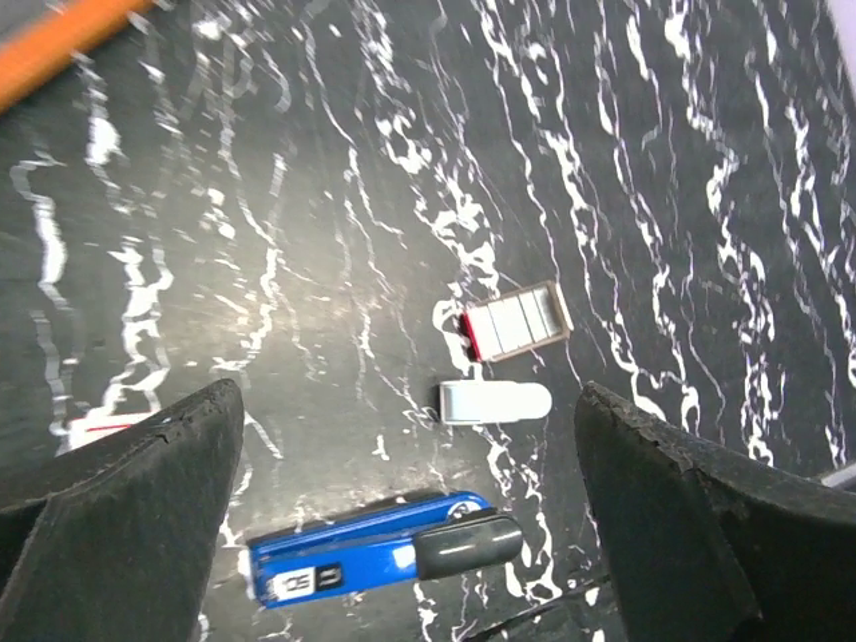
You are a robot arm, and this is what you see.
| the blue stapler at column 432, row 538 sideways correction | 1.1 centimeters right |
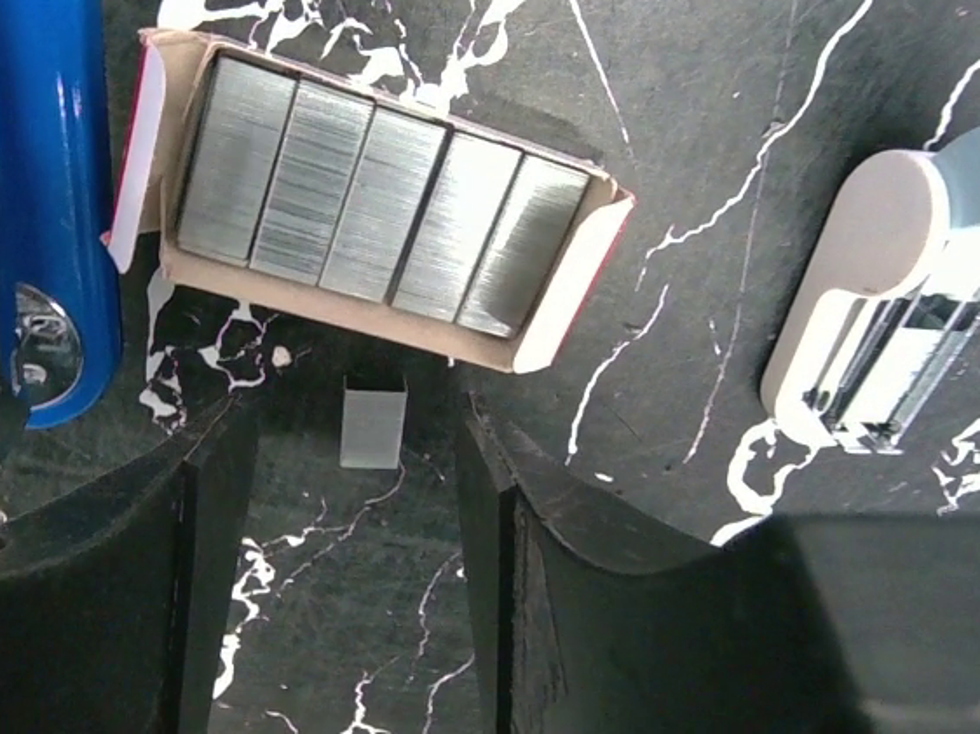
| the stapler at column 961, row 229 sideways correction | 9.6 centimeters right |
